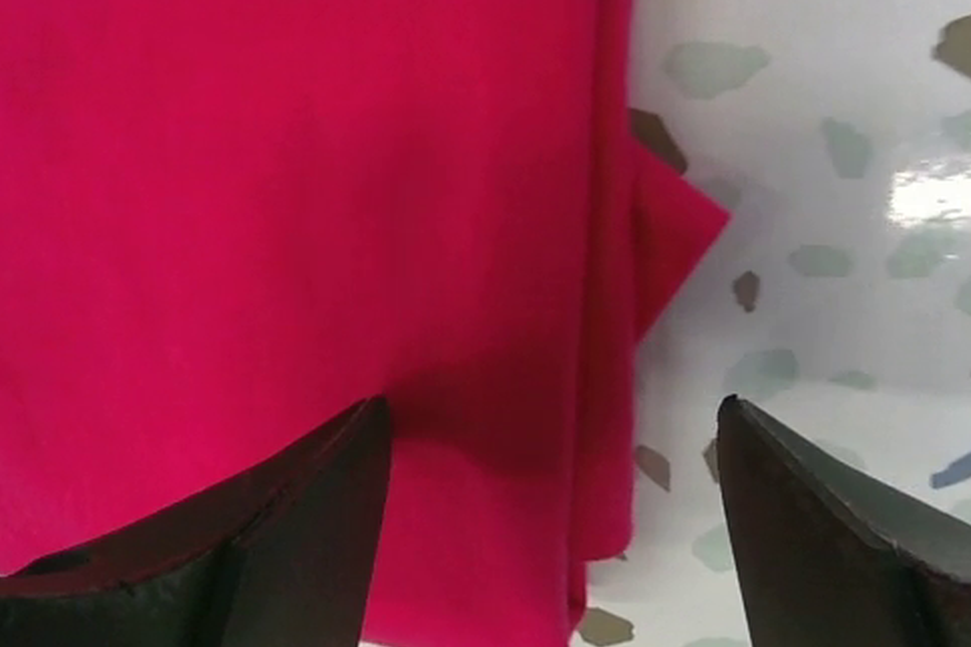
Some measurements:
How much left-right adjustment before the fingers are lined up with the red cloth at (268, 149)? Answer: 5cm left
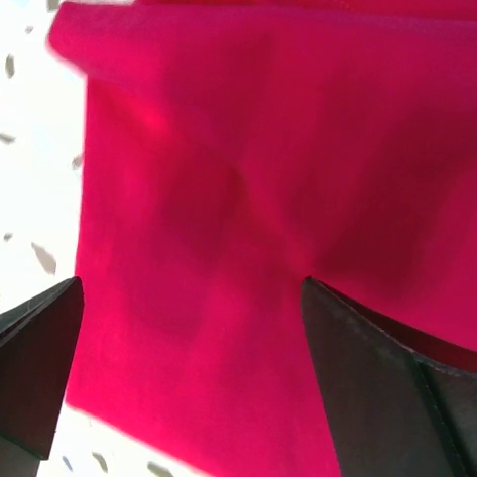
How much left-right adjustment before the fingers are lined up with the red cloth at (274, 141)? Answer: 3cm right
